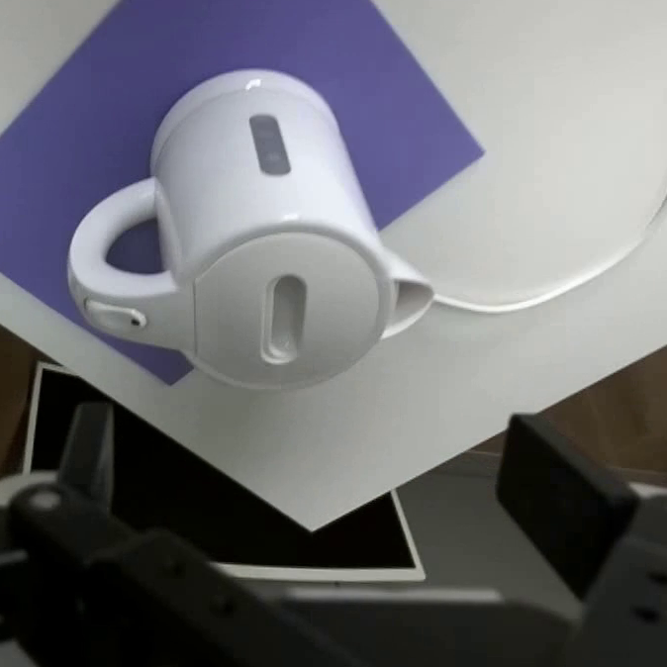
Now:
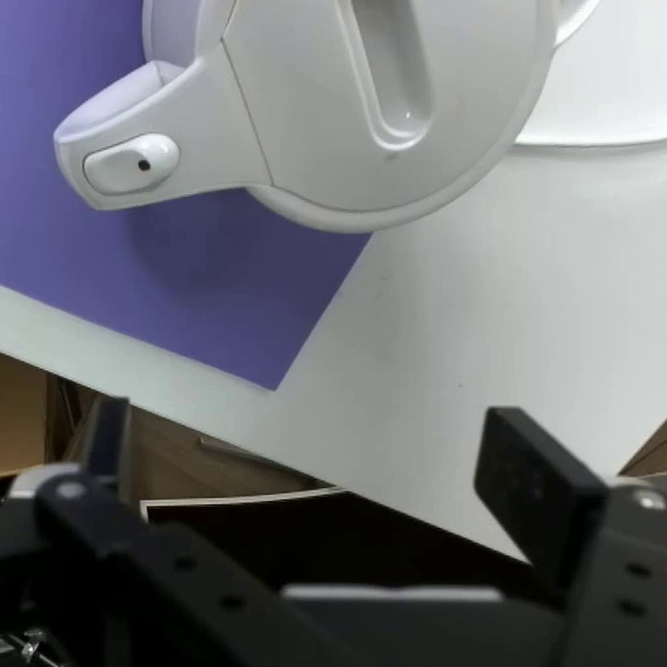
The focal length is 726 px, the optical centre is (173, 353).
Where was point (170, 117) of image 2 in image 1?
[149, 305]
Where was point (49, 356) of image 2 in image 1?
[13, 322]
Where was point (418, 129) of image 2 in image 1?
[290, 353]
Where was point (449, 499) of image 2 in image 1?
[268, 480]
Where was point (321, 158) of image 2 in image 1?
[230, 353]
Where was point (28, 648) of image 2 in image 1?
out of view
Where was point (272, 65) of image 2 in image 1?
[217, 304]
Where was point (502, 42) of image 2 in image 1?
[351, 328]
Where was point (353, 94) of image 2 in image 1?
[258, 331]
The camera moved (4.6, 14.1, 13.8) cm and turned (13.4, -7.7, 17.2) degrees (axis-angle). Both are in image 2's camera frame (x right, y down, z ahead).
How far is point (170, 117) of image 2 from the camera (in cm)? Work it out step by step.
Same point in image 1: (149, 305)
Lens distortion: small
Without the rotation = (149, 305) rotated by (-13.4, 7.7, -17.2) degrees = (258, 468)
Shift in y = 468 - 117 = 351 px
Pixels from centre = 468 - 353 = 115 px
Depth = (focal length * move down - pixels from centre * move ahead) / shift = (726 * 14.1 - 115 * 13.8) / 351 = (10236.6 - 1587) / 351 = 8649.6 / 351 = 24.6 cm
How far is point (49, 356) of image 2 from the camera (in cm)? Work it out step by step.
Same point in image 1: (13, 322)
Lens distortion: small
Without the rotation = (13, 322) rotated by (-13.4, 7.7, -17.2) degrees = (133, 525)
Shift in y = 525 - 356 = 169 px
Pixels from centre = 525 - 353 = 172 px
Depth = (focal length * move down - pixels from centre * move ahead) / shift = (726 * 14.1 - 172 * 13.8) / 169 = (10236.6 - 2373.6) / 169 = 7863 / 169 = 46.5 cm
